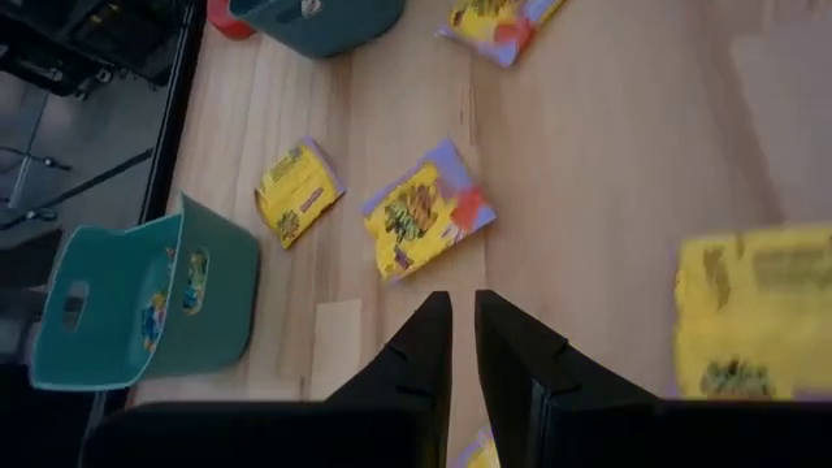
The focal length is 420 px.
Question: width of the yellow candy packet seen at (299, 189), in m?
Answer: Approximately 0.073 meters

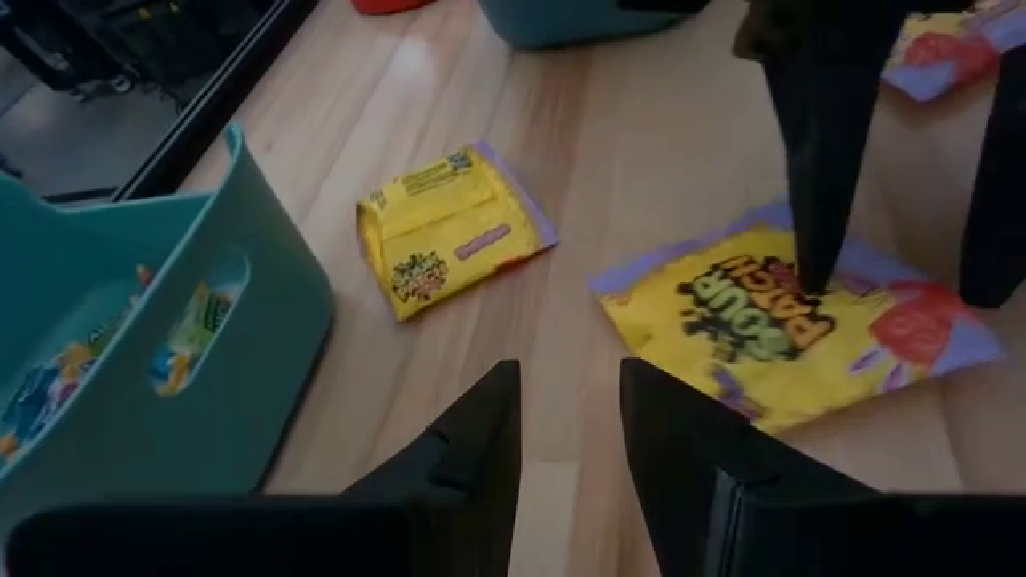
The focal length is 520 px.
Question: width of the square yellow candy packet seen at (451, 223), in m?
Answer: Approximately 0.072 meters

